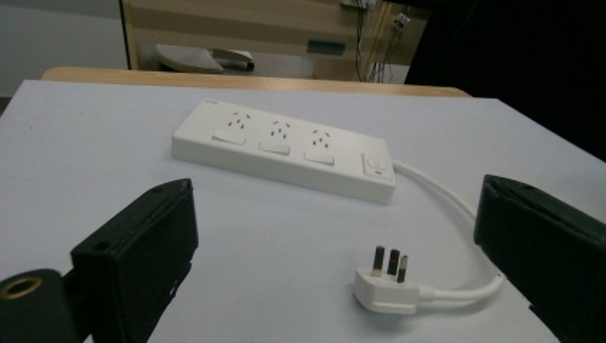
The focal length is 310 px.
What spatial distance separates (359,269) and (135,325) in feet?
0.567

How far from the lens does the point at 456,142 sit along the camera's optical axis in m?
0.455

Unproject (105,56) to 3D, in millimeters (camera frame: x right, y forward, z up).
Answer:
(-786, 1219, 457)

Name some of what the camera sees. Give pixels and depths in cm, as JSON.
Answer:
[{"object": "power strip", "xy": [286, 146], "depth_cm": 30.0}]

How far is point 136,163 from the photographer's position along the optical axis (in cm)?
27.6

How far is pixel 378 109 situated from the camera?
0.487 meters

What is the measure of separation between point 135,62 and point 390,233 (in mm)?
1372

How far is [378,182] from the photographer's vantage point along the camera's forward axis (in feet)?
0.961

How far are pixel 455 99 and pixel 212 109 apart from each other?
49.5 centimetres

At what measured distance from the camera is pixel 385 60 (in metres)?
1.758

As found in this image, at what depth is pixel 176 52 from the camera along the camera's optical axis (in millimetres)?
1778

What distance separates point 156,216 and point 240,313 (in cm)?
14.2

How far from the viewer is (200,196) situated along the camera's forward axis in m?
0.263

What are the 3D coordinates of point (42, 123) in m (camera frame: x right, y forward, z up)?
(-0.246, 0.290, 0.045)

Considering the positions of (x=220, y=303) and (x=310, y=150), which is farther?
(x=310, y=150)

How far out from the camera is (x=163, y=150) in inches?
11.74

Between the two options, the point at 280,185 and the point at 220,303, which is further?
the point at 280,185

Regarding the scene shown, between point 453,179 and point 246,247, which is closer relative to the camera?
point 246,247
